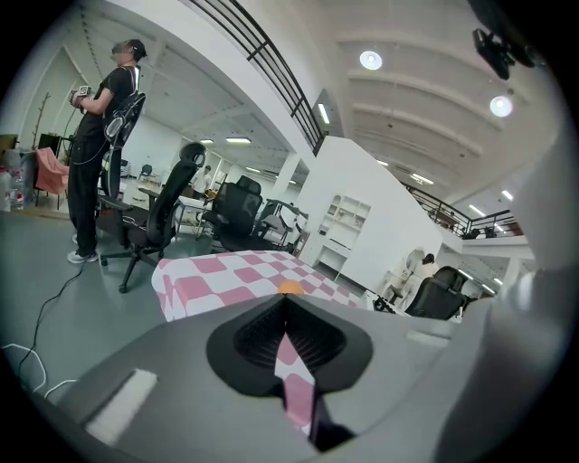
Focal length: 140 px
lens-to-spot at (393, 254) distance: 273 centimeters
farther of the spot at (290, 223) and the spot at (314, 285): The spot at (290, 223)
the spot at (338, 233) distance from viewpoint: 332 centimeters
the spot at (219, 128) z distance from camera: 363 centimeters
